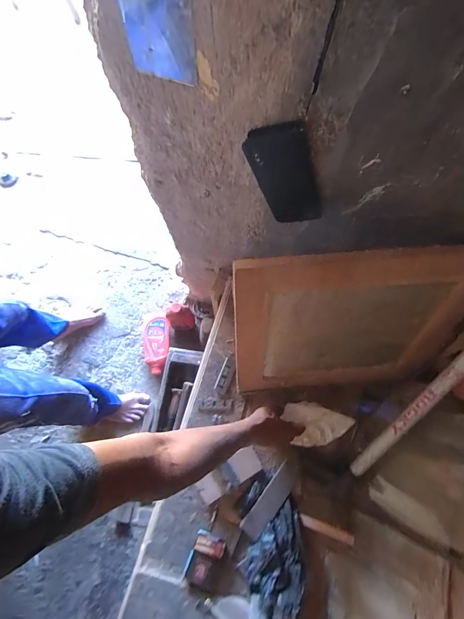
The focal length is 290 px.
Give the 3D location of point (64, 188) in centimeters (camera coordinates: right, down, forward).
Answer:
(-83.3, -60.1, 145.8)

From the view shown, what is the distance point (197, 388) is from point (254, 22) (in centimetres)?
65.6

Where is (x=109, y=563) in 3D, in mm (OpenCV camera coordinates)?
(-419, 864, 1001)

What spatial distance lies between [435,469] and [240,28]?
76.7cm

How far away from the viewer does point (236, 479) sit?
2.097ft

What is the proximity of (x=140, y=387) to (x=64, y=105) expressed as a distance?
1592 millimetres

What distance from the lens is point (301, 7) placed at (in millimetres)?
271

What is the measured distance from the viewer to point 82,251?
4.416 ft

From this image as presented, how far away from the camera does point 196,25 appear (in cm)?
30.9

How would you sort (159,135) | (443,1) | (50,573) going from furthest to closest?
(50,573), (159,135), (443,1)

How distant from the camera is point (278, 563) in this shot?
0.61m

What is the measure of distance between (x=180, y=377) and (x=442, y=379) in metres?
0.75

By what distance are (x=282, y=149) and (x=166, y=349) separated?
0.92 metres

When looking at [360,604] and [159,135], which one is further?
[360,604]

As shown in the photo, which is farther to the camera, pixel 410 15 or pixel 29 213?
pixel 29 213

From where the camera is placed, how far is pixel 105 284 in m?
1.31

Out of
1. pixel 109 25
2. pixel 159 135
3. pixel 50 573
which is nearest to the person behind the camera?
pixel 109 25

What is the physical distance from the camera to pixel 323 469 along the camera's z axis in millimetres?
678

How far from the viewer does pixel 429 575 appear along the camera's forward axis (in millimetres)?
524

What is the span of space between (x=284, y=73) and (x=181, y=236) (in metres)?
0.48

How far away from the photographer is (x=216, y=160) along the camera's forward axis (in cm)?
47.8

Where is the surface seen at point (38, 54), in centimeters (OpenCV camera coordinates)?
(-111.8, -147.2, 169.9)

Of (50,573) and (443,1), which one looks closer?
(443,1)
